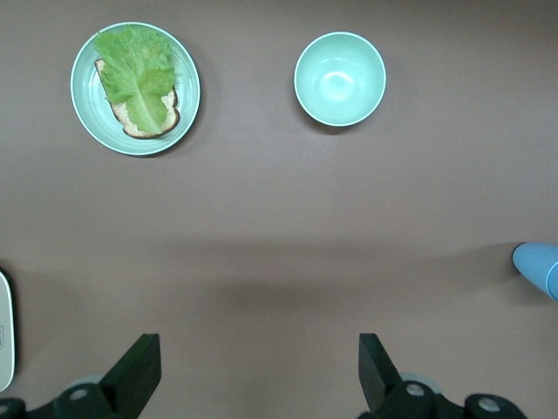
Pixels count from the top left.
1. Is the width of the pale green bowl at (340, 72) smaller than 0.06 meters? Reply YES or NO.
NO
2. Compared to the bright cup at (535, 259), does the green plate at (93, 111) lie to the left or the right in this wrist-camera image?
left
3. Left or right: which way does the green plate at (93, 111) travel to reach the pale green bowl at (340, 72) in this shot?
right
